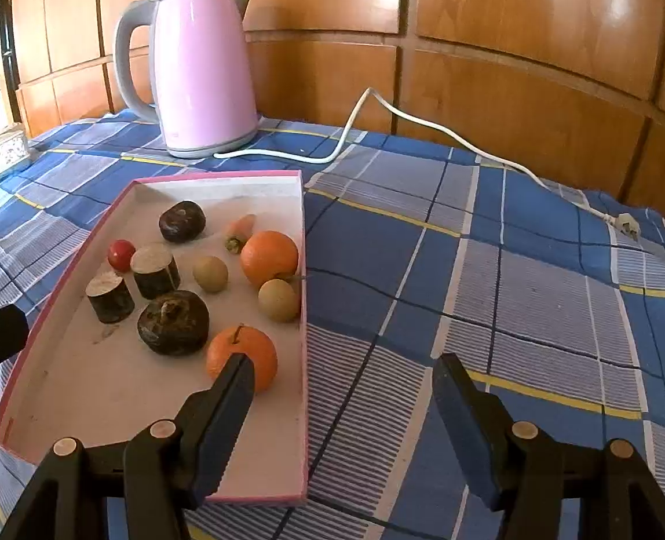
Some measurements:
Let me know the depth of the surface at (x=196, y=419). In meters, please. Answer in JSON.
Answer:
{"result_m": 0.078}
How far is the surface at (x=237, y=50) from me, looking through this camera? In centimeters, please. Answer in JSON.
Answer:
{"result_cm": 38.8}
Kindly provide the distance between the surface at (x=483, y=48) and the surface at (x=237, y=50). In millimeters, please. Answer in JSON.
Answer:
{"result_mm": 331}
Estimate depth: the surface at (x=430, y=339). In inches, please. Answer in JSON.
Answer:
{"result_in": 9.0}
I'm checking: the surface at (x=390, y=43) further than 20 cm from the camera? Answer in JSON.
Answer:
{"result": true}
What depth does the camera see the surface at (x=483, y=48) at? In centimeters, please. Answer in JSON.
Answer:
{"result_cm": 38.4}
